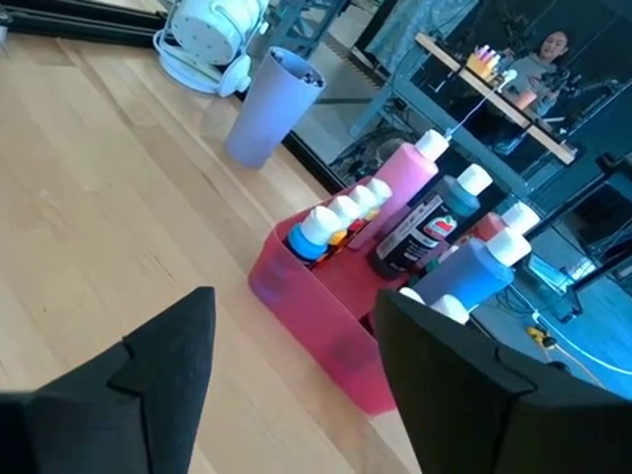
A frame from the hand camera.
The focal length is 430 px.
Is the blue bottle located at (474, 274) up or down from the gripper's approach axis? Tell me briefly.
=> It's down.
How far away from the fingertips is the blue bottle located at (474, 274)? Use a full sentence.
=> From the fingertips, the distance to the blue bottle located at (474, 274) comes to 0.312 m.
